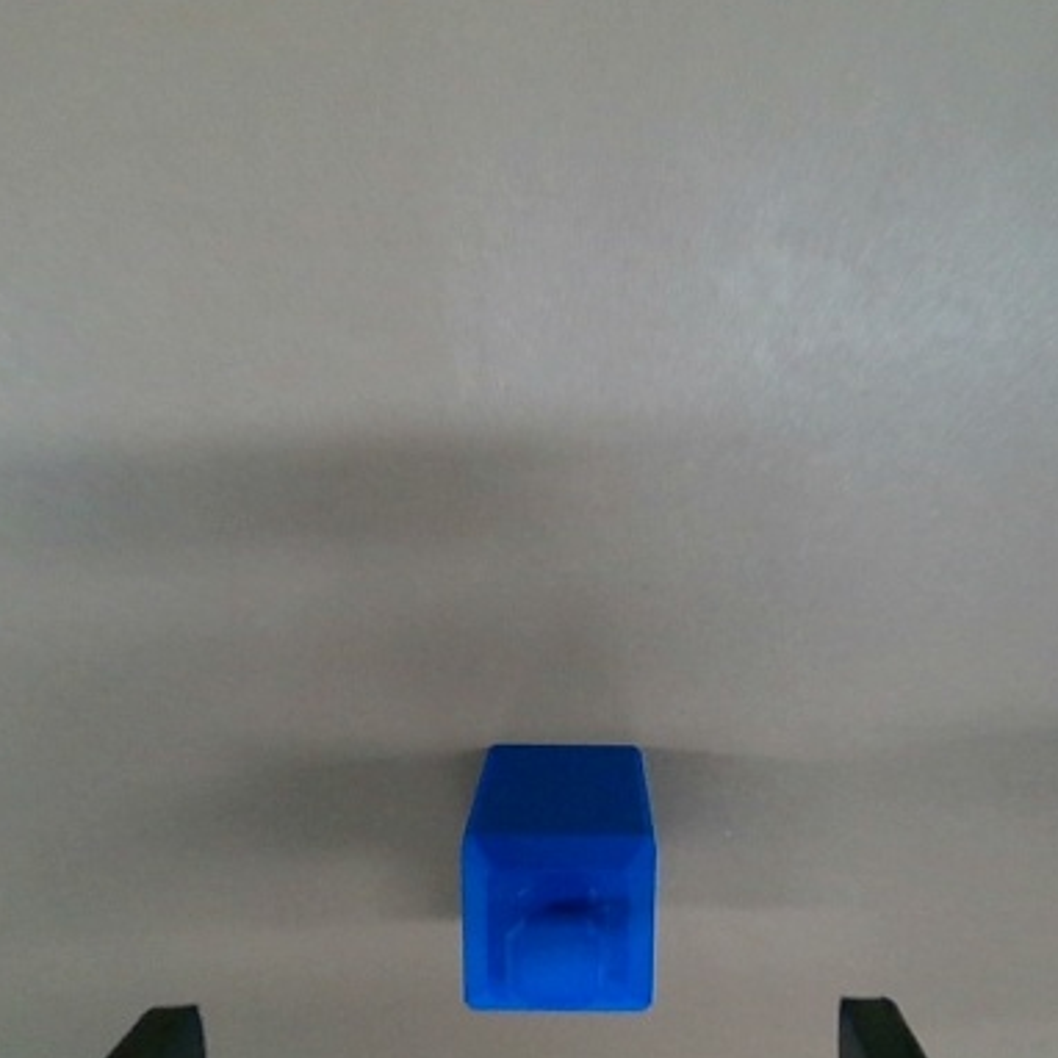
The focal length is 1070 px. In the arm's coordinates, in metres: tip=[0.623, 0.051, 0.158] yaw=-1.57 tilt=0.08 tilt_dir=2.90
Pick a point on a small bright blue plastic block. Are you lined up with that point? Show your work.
Small bright blue plastic block: pixel (560, 835)
Where the gripper would land: (578, 700)
Gap right in the image ≈ -0.001 m
Gap up in the image ≈ -0.012 m
Image right, in the arm's axes = (cos(yaw), sin(yaw)) = (cos(-1.57), sin(-1.57)) = (0.001, -1.000)
Image up, in the arm's axes = (-sin(yaw), cos(yaw)) = (1.000, 0.001)
Move = gap right * image right + gap up * image up = -0.001 * (0.001, -1.000) + (-0.012) * (1.000, 0.001) = (-0.012, 0.001) m
New position = tip + move = (0.623, 0.051) + (-0.012, 0.001) = (0.611, 0.052) m
Length of the move = sqrt((-0.012)^2 + 0.001^2) = 0.012 m
Lined up (within 0.02 m)? 0.012 < 0.02, so yes
